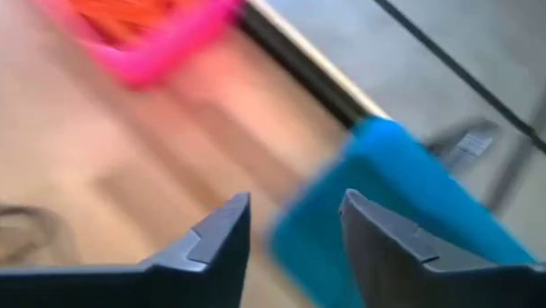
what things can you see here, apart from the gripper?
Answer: a pink container with orange stuff in it, a blue object, a wooden surface
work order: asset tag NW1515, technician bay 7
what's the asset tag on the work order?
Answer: NW1515
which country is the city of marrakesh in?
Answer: marrakesh is in morocco.
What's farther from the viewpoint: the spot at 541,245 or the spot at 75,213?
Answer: the spot at 541,245
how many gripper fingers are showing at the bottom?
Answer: two
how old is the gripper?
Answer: i can't tell its age from a photo.
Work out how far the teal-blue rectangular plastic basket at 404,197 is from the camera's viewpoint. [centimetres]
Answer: about 24.9 cm
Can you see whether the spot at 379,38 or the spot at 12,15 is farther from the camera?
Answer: the spot at 379,38
